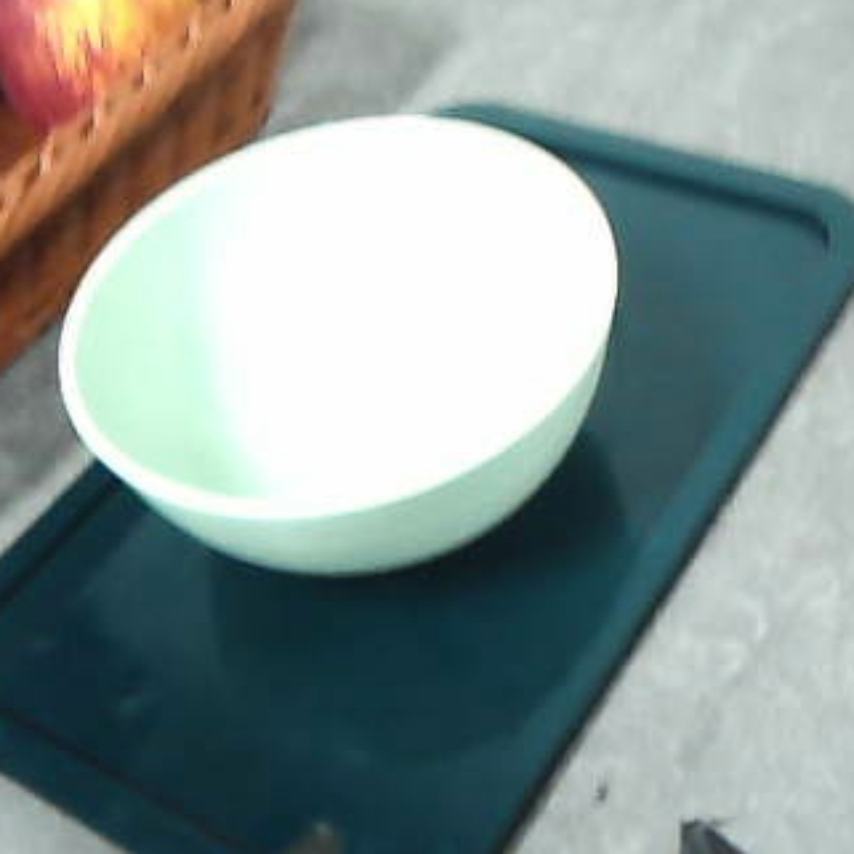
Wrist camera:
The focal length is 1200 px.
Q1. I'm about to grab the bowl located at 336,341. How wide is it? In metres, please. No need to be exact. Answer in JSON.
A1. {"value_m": 0.13}

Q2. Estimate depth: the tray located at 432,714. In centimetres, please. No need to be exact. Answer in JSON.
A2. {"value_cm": 29}

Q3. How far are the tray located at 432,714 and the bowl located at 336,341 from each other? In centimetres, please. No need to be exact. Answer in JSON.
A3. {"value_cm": 12}

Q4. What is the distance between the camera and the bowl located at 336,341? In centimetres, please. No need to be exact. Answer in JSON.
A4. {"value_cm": 34}

